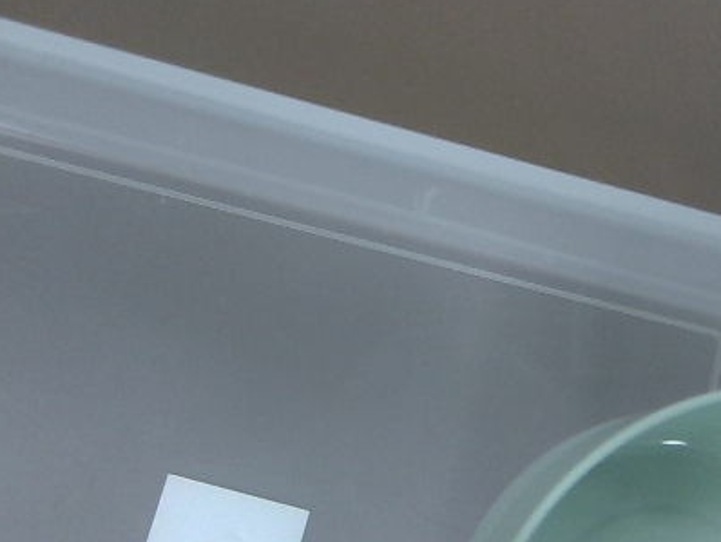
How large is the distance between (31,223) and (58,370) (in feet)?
0.15

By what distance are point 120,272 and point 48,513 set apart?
0.246 ft

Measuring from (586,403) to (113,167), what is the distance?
16.8 cm

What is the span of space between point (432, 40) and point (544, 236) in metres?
0.07

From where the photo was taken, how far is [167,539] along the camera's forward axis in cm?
25.9

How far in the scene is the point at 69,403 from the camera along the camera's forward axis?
258 mm

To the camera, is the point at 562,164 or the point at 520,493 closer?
the point at 520,493

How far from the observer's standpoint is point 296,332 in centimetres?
26.5

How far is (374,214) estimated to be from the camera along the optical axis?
0.27 meters

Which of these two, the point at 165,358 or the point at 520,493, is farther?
the point at 165,358

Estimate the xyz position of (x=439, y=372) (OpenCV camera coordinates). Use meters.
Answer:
(0.025, 0.032, 0.269)

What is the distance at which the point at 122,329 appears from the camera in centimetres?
26.0

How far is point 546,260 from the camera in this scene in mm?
274

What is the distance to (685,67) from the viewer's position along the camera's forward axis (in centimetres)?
28.2

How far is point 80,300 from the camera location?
25.8cm

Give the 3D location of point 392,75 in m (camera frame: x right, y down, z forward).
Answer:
(0.010, -0.063, 0.272)

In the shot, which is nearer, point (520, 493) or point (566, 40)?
point (520, 493)

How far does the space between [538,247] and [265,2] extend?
118 millimetres

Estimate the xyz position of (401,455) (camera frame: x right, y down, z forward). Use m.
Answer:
(0.013, 0.059, 0.267)

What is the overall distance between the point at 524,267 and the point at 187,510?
0.427 ft

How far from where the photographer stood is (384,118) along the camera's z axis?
271 mm
